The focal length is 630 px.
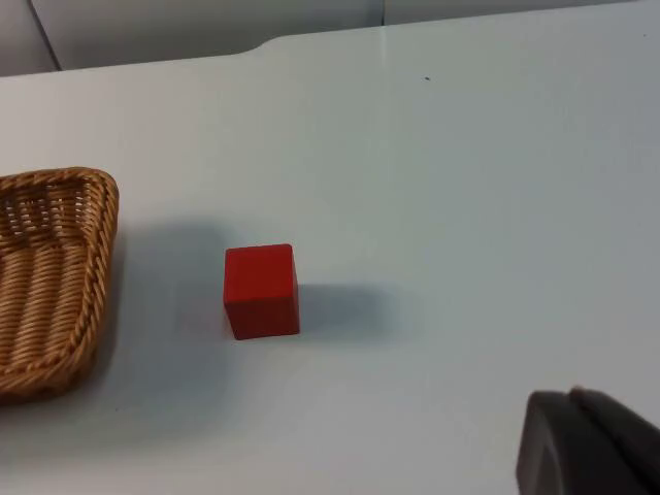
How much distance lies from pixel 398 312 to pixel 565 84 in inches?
13.39

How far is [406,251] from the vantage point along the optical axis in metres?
0.515

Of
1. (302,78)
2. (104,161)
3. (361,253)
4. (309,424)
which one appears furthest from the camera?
(302,78)

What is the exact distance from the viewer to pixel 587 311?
464 mm

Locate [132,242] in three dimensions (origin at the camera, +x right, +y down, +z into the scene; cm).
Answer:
(-16.9, -1.9, 54.2)

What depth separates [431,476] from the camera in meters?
0.391

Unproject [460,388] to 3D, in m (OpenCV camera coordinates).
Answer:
(0.090, 0.084, 0.430)

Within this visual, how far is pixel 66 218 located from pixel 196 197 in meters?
0.111

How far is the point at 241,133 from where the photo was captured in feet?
2.074

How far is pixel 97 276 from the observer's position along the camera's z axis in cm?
45.0

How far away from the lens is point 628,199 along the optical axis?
53.5cm

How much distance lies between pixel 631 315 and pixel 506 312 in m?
0.087

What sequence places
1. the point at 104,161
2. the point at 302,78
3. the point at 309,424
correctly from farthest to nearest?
the point at 302,78
the point at 104,161
the point at 309,424

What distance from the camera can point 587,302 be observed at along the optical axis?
46.9 cm

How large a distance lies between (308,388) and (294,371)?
0.017 meters

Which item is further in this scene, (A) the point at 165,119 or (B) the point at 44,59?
(B) the point at 44,59

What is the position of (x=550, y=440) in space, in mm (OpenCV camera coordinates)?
(36, 29, 104)

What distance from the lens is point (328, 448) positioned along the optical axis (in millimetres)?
408

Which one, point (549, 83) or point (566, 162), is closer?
point (566, 162)

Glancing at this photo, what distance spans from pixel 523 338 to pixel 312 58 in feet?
1.374

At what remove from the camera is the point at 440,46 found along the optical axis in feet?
2.334

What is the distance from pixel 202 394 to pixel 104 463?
7.5 centimetres

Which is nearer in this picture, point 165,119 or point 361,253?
point 361,253
